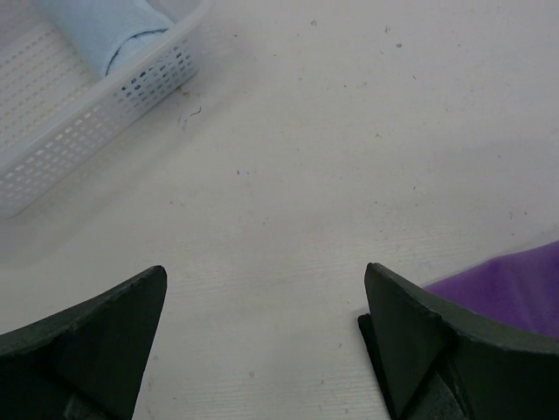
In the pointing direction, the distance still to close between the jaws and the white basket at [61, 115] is 17 centimetres.
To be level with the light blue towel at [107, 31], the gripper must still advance 28 centimetres.
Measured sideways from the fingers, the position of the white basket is 18 centimetres left.
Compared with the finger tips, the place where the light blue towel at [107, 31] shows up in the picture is higher.
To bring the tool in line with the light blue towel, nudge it left.
